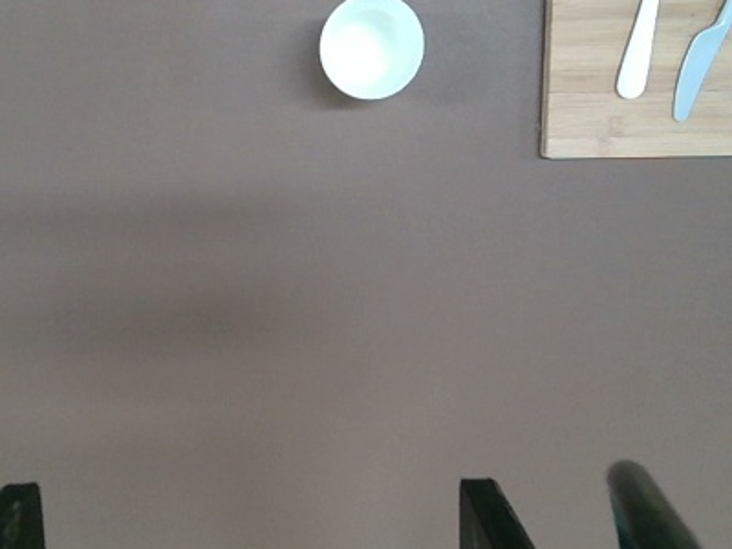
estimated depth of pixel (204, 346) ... 25.1in.
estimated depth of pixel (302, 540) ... 27.2in.
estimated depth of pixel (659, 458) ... 27.3in.
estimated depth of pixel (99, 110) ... 22.9in.
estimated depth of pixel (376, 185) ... 24.2in.
